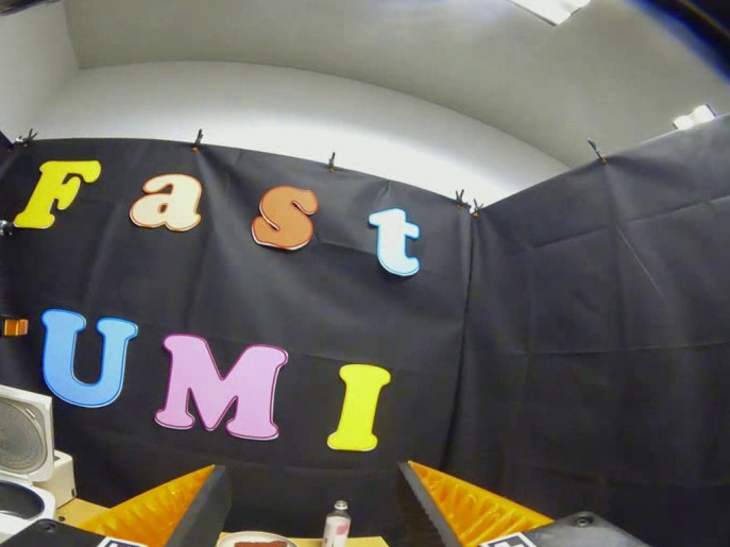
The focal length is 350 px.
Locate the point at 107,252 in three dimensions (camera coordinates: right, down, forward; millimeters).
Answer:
(-797, -105, 852)

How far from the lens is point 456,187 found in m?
1.807

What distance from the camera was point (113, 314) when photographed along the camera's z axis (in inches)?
31.56

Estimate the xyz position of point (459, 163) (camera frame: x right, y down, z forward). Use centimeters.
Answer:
(60.0, -78.2, 196.8)

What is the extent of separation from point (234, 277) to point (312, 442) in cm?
60.2

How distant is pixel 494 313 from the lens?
114.3 cm

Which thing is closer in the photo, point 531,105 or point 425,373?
point 425,373

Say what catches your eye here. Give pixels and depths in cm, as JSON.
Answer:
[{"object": "small bottle", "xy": [335, 528], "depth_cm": 56.2}]

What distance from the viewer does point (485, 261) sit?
1.320m

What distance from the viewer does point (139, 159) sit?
3.339 feet

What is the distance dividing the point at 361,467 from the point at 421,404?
298 millimetres

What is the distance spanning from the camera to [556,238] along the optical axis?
1.052 metres

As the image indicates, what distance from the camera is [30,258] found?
69.0 cm

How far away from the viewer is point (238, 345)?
2.942 ft

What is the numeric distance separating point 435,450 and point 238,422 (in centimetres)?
64.2

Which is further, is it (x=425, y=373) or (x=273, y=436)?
(x=425, y=373)

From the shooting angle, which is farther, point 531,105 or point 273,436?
point 531,105

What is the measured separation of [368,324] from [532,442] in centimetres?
65.6
